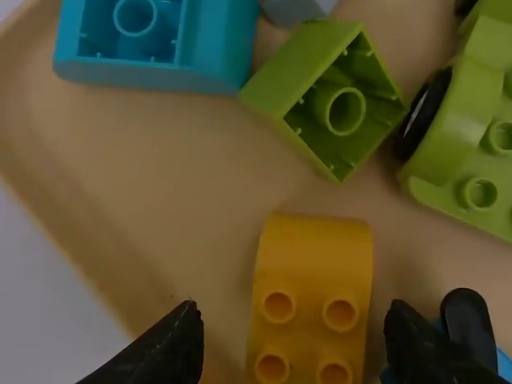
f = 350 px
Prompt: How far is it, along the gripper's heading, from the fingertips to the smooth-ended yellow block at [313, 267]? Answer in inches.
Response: Roughly 0.2 in.

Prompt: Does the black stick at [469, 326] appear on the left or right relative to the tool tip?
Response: Right.

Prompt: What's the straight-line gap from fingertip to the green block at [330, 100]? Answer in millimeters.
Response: Roughly 61 mm.

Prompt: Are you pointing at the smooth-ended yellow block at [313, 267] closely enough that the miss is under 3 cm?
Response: Yes.

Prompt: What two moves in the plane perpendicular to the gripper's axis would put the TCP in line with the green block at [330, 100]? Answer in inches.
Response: Right: 0.4 in, then up: 2.2 in.

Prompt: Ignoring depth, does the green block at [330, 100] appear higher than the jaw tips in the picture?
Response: Yes.

